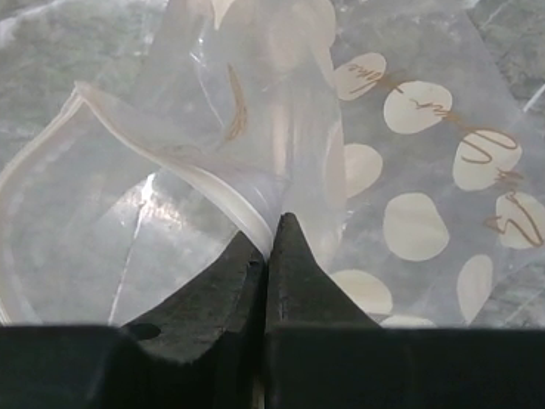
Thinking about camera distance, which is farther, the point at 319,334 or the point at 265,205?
the point at 265,205

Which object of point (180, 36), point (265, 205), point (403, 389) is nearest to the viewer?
point (403, 389)

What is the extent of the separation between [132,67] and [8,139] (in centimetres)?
9.1

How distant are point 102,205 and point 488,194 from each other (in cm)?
22.1

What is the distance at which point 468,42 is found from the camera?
299 mm

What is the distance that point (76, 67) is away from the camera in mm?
337

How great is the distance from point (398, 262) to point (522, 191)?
0.255 feet

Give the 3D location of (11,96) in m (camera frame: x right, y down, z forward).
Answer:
(-0.157, -0.065, 0.347)

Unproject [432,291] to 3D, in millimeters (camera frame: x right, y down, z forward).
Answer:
(90, 49, 331)

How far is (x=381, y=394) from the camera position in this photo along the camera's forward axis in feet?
0.106

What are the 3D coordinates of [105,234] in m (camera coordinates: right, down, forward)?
(-0.100, 0.017, 0.353)

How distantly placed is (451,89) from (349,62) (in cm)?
5.7

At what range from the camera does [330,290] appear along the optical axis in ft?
0.310

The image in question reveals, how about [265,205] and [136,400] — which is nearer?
[136,400]

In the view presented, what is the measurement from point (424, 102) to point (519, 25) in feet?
0.207

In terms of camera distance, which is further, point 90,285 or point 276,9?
point 90,285

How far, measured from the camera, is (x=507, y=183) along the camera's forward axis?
1.018 ft

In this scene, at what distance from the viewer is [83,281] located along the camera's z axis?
36.2cm

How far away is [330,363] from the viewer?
33mm

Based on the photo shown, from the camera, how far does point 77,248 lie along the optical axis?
14.07 inches

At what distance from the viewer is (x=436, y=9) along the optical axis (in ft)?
0.981

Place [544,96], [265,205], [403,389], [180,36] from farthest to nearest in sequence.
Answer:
1. [180,36]
2. [544,96]
3. [265,205]
4. [403,389]
